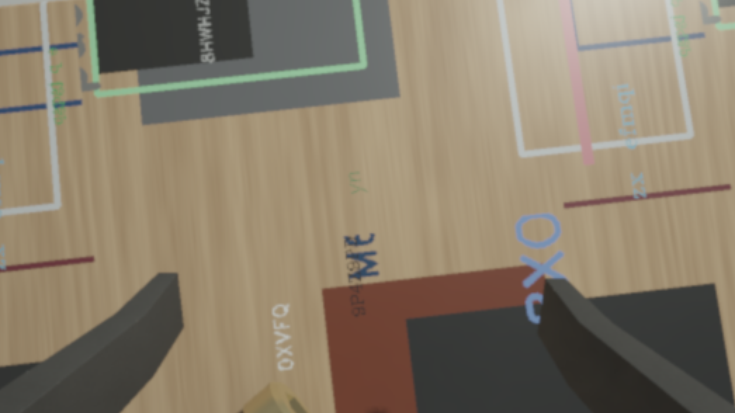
the surface at (269,302) z distance from camera: 21.2 centimeters
the surface at (508,52) camera range: 23.1 centimeters
camera-to-surface at (413,113) distance: 22.5 centimeters
line length the surface at (508,52) to the surface at (11,319): 23.5 centimeters
3D distance between the surface at (501,197) and the surface at (413,113): 5.1 centimeters
the surface at (11,319) range from camera: 20.5 centimeters
depth reading for the surface at (501,197): 22.3 centimeters
